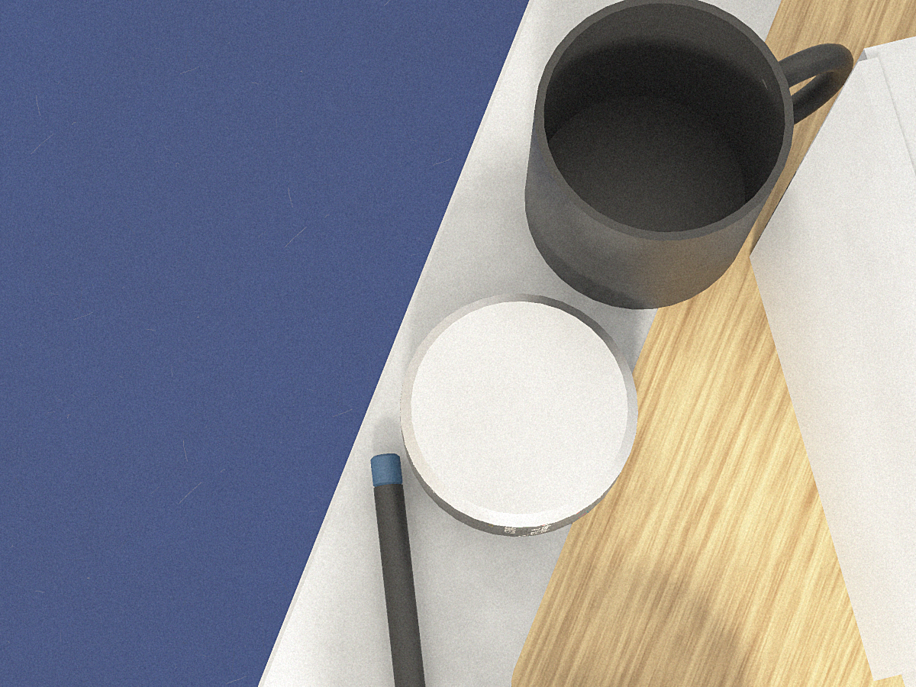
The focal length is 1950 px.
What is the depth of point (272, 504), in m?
1.65
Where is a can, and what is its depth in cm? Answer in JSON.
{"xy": [517, 414], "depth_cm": 69.0}
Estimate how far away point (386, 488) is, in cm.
70.8
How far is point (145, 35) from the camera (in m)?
1.74
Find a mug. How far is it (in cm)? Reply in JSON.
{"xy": [662, 146], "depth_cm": 74.4}
